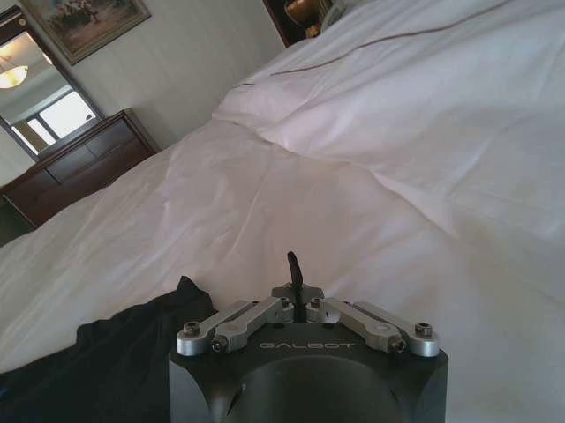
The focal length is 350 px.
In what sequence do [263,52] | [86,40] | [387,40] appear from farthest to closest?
[263,52]
[86,40]
[387,40]

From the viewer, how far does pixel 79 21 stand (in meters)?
2.767

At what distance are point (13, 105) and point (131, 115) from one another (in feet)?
2.960

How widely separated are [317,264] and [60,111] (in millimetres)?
3375

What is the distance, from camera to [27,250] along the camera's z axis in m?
0.986

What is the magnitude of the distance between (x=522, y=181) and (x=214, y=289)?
0.803 ft

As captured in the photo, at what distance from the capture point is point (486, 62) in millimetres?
234

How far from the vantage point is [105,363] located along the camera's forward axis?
0.324 m

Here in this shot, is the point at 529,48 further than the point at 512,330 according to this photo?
Yes

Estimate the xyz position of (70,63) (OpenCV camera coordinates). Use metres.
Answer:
(-1.726, -1.251, 2.838)

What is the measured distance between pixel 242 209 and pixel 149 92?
10.039 feet

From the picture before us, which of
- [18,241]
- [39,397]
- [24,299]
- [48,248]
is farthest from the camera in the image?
[18,241]

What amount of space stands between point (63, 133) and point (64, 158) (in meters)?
0.479

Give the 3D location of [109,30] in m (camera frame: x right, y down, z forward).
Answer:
(-1.400, -1.526, 2.846)

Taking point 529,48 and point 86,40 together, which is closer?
point 529,48

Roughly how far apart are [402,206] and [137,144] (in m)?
2.807

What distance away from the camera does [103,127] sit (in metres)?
2.646

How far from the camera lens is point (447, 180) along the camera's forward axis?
20.9 centimetres

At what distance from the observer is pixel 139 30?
2.910 m

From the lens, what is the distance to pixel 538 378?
0.145 m

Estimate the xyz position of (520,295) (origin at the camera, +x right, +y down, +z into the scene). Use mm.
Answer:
(123, 42, 175)

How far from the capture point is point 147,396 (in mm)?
255
